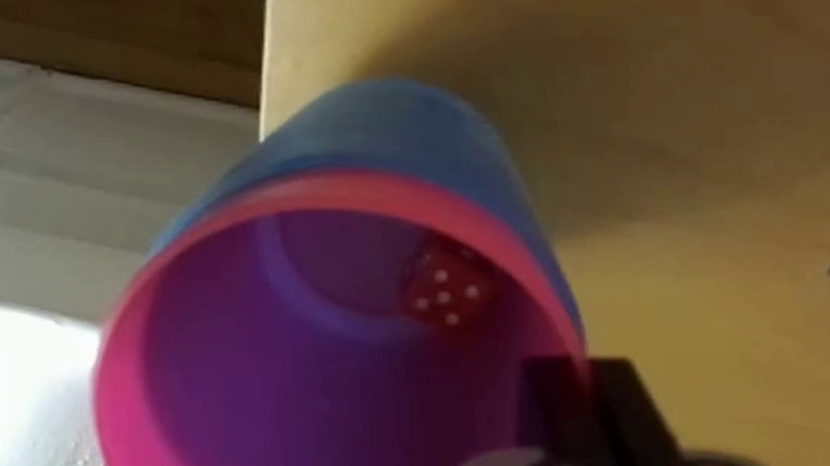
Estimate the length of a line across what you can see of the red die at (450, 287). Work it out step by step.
Physical size ≈ 2.0 cm
Endpoints: (409, 267), (488, 307)
Apparent size = √((488 − 409)² + (307 − 267)²) = 89 px
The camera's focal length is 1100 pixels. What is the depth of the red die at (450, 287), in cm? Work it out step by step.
Distance from the camera = focal length × physical size ÷ apparent size = 1100 × 2.0 ÷ 89 = 24.7 cm
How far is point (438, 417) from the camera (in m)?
0.23
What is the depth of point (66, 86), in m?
1.17
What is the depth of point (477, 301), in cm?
24.1
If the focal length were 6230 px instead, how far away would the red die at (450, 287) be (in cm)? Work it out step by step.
Distance from the camera = focal length × physical size ÷ apparent size = 6230 × 2.0 ÷ 89 = 140.0 cm
